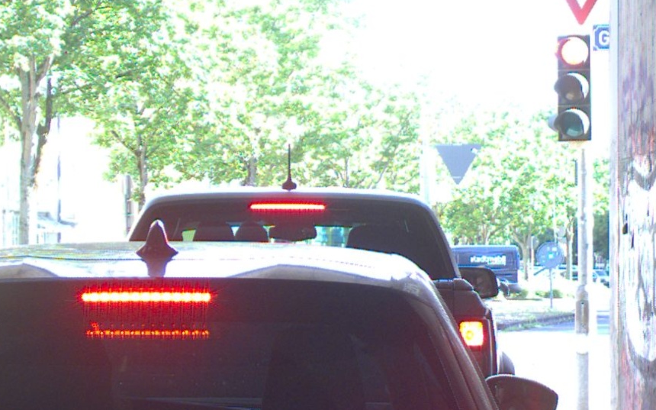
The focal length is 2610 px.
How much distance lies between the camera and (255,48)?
6660 cm

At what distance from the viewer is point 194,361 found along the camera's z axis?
15.9ft

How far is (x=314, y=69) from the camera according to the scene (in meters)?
78.6

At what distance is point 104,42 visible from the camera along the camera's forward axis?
5725 cm

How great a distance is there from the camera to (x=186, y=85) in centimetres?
6325

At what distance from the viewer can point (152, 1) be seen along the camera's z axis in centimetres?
5705

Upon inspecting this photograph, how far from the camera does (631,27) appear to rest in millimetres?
16251

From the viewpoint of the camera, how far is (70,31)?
177 feet
